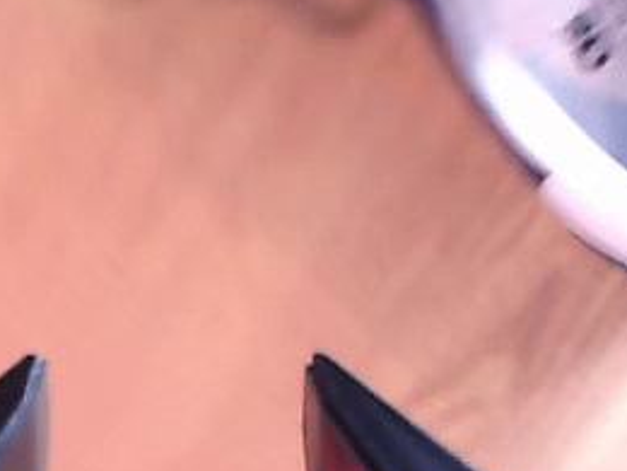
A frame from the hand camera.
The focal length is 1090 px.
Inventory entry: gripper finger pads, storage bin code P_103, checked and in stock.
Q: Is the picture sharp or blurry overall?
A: The picture is blurry overall, with little fine detail visible.
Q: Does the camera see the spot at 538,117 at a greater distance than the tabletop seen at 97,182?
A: No.
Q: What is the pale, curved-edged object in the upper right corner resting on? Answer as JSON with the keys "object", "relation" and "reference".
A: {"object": "pale curved-edged object", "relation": "on", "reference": "brownish-orange surface"}
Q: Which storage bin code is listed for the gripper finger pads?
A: The storage bin code listed for the gripper finger pads is P_103.
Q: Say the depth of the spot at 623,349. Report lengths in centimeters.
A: 32.8 cm.
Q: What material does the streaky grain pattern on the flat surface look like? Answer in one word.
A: Wood
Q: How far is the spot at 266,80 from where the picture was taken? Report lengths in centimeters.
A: 31.8 cm.
